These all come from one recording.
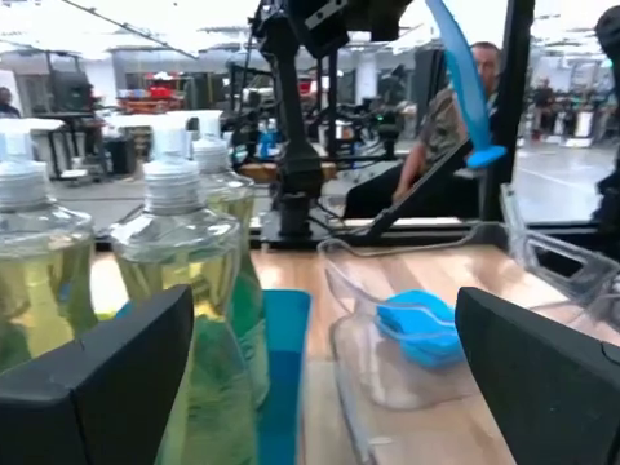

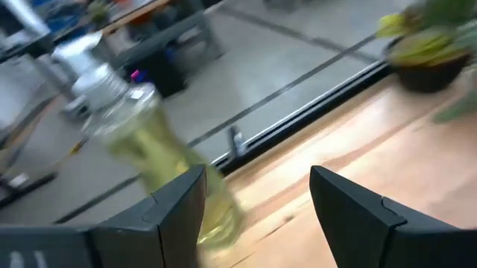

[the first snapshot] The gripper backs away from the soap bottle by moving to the right.
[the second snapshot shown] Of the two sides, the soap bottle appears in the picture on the left.
